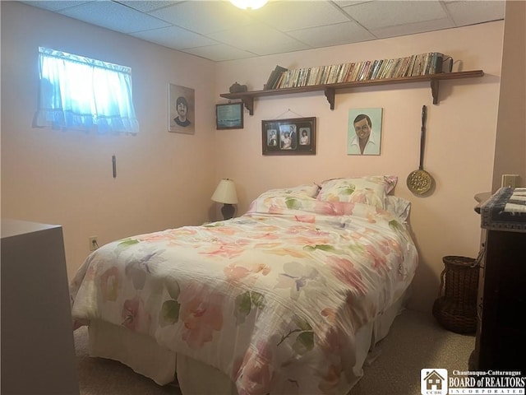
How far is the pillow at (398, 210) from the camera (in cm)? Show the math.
Opposite edges: (384, 200), (410, 213)
Physical span ≈ 22.0 cm
Span in the image = √((410 - 384)² + (213 - 200)²) = 29 px
Focal length ≈ 390 px
Distance = focal length × physical span / span in the image = 390 × 22.0 / 29 = 295.9 cm
